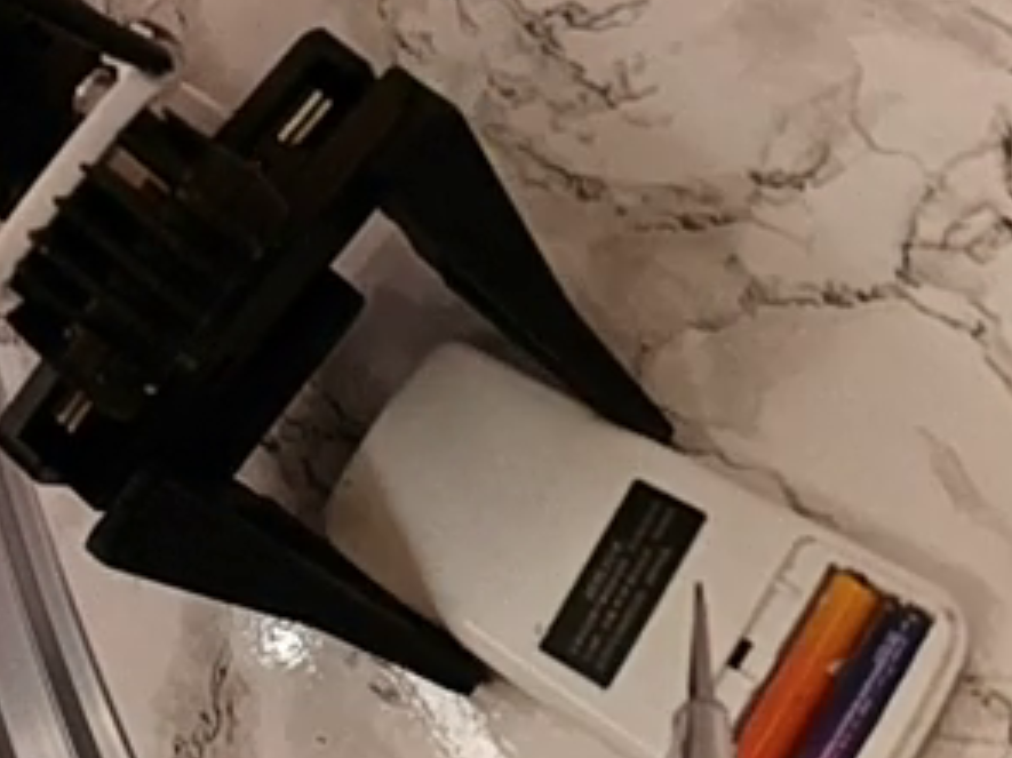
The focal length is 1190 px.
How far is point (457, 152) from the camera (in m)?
0.205
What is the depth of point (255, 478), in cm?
28.2
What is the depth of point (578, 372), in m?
0.224
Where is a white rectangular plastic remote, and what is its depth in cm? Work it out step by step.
Pixel: (554, 536)
Edge pixels: (569, 715), (715, 470)
Span in the image = √((715 − 569)² + (715 − 470)²) = 285 px
Real span ≈ 5.2 cm
Depth = focal length × real span / span in the image = 1190 × 5.2 / 285 = 21.7 cm
